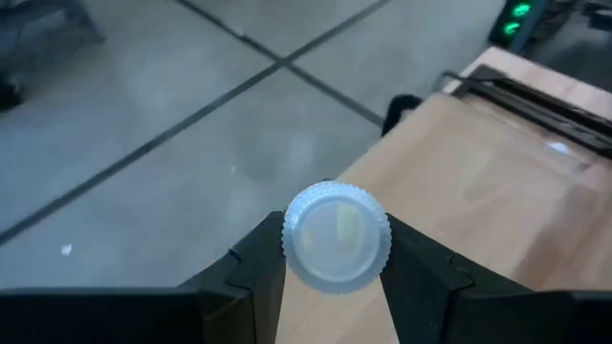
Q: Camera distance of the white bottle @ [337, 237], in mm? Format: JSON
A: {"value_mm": 86}
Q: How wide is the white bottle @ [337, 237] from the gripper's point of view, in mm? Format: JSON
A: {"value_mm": 31}
